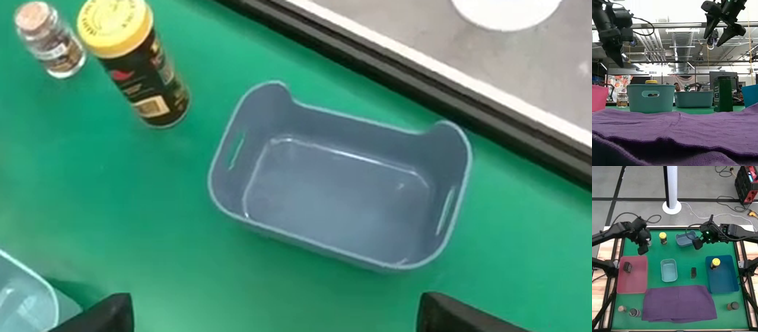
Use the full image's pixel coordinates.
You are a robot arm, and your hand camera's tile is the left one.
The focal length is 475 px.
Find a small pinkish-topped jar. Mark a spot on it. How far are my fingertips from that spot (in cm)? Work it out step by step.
Where the fingertips would meet: at (289, 318), depth ≈ 10.9 cm
Small pinkish-topped jar: at (41, 36), depth ≈ 39.6 cm
Forward = object depth − fingertip depth = 39.6 − 10.9 = 28.7 cm
Right of the fingertips ≈ -18.1 cm
Down from the fingertips ≈ -18.8 cm
Straight-line distance = √(forward² + right² + down²) = √(28.7² + (-18.1)² + (-18.8)²) = 38.8 cm
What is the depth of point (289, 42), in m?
0.408
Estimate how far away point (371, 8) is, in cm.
140.3
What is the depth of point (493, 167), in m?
0.347
